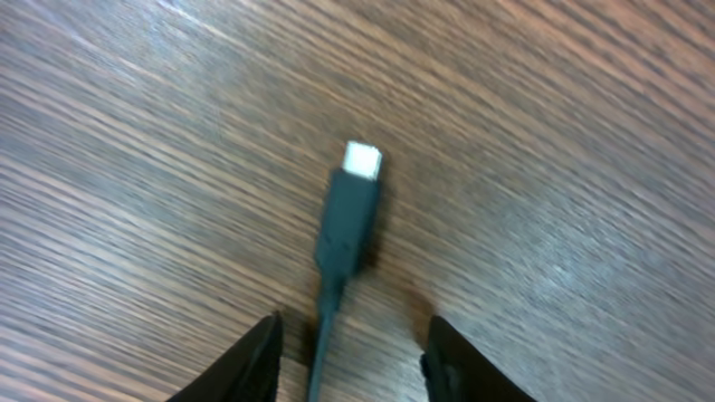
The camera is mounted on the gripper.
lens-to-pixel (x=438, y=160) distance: 85mm
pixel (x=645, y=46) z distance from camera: 78mm
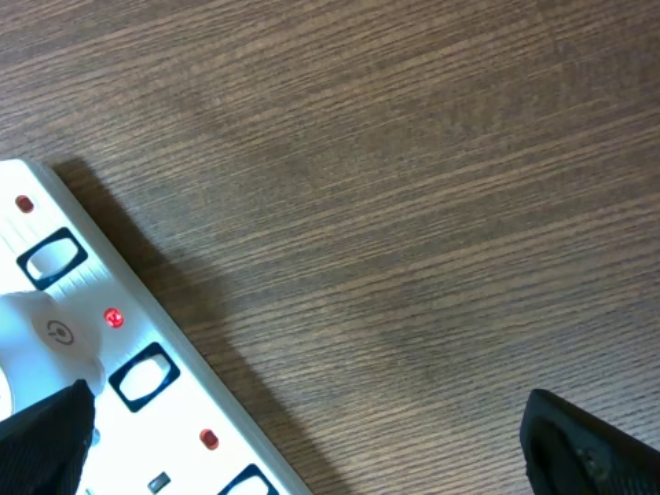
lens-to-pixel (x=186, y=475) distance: 148mm
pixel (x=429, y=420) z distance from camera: 167mm
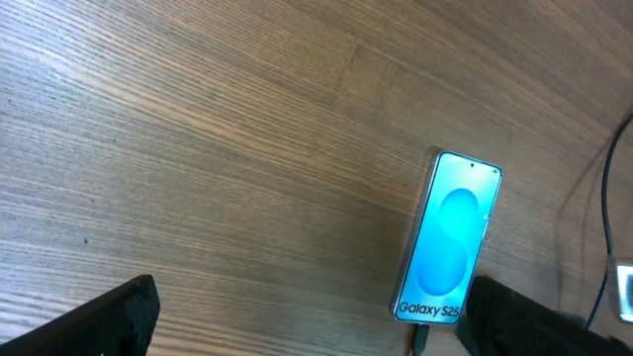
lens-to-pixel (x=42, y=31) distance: 172mm
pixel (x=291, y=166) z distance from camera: 227mm
